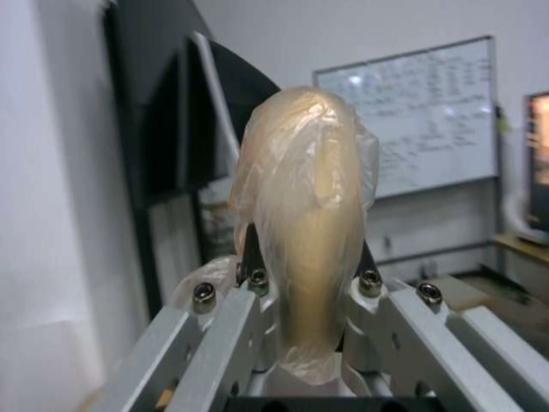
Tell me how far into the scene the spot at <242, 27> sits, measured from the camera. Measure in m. around 2.44 m
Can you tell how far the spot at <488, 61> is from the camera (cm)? around 230 cm
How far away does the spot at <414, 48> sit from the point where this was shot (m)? around 2.39 m
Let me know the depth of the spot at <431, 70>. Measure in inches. around 91 in
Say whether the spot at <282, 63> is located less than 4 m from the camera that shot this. yes
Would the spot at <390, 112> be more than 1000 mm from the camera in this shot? yes
